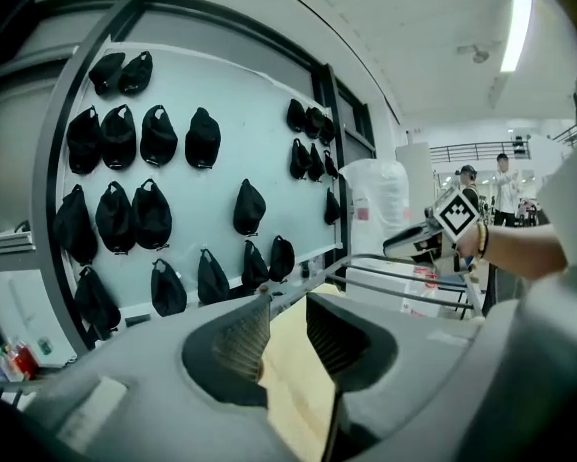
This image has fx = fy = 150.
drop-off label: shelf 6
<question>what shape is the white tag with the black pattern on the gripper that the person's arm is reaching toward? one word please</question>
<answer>square</answer>
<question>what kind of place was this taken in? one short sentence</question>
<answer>it's a bright indoor workspace with a high ceiling and people in the background.</answer>
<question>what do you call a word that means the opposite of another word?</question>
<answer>an antonym</answer>
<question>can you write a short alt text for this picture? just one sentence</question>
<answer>a gripper's view of black caps hanging in rows on a pale board in a bright room.</answer>
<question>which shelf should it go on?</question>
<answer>shelf 6</answer>
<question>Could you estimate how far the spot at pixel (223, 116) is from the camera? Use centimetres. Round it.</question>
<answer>Roughly 60 centimetres from the viewpoint.</answer>
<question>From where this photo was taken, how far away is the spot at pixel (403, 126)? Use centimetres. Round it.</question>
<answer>Estimated at 224 centimetres.</answer>
